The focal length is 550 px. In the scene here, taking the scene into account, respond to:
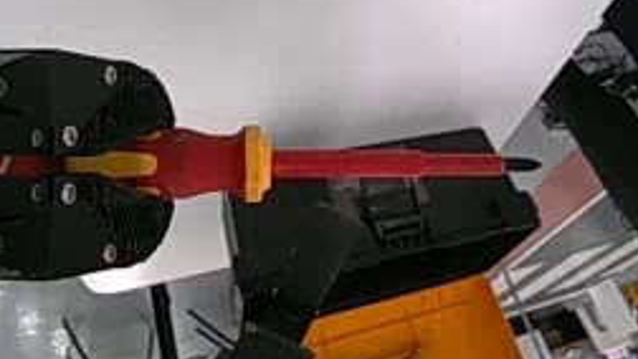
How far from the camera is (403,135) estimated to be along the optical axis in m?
0.653

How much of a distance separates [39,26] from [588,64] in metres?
2.268

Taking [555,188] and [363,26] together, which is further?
[555,188]

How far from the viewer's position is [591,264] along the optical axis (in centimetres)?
632.3

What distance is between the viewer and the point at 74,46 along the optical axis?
0.399m

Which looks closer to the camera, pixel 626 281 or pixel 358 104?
pixel 358 104

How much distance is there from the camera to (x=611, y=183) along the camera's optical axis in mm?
1372

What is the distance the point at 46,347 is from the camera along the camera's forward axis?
3135mm

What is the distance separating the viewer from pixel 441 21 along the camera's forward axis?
483 millimetres

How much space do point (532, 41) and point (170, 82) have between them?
362 millimetres

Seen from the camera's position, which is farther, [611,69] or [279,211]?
[611,69]

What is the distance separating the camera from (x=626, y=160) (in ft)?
4.361

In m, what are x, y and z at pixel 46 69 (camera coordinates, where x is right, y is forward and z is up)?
(-0.068, 0.141, 0.028)

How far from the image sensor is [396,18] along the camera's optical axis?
46.5cm

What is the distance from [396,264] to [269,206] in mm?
256

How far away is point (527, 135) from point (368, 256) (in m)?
2.370

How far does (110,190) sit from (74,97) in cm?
2.9

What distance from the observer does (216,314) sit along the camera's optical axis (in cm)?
355.1

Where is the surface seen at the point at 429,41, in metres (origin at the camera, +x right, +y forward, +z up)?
(0.104, 0.506, 0.129)

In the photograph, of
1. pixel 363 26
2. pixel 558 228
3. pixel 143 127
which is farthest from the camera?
pixel 558 228

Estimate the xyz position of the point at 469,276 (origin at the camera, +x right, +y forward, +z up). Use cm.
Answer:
(20.7, 74.5, -13.3)

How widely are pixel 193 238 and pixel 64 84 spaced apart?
2.040 feet

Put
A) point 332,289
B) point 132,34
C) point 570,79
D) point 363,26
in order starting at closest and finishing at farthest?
1. point 132,34
2. point 363,26
3. point 332,289
4. point 570,79
